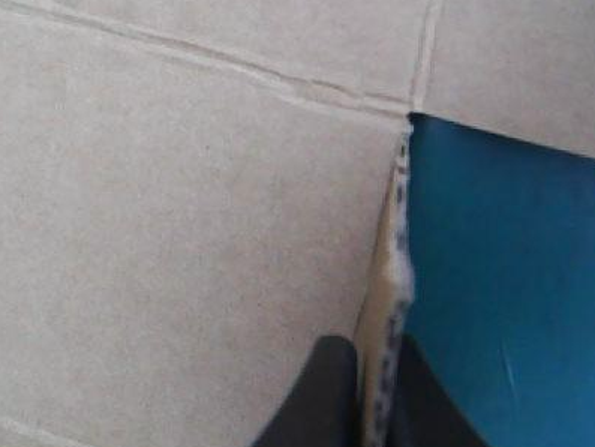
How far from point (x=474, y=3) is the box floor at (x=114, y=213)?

Estimated: 9.7 centimetres.

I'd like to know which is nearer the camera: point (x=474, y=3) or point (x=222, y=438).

That's point (x=474, y=3).

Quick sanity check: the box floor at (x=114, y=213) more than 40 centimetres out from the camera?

no

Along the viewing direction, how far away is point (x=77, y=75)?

17.8 centimetres or so.

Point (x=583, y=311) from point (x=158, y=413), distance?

Around 10.5 centimetres.

